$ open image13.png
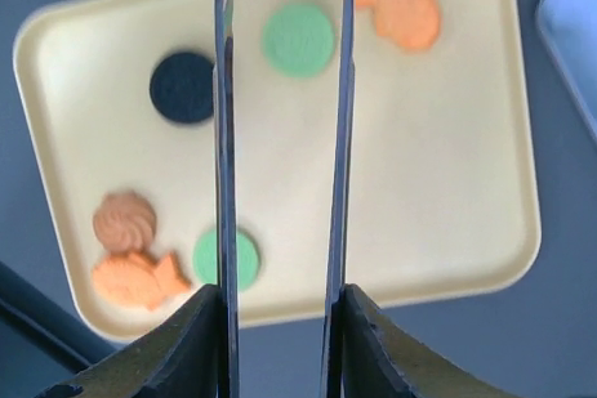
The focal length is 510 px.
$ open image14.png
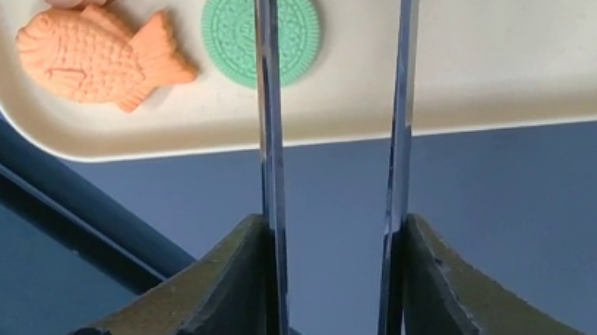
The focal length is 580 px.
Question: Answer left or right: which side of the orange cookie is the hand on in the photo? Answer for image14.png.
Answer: right

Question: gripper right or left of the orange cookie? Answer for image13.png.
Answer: left

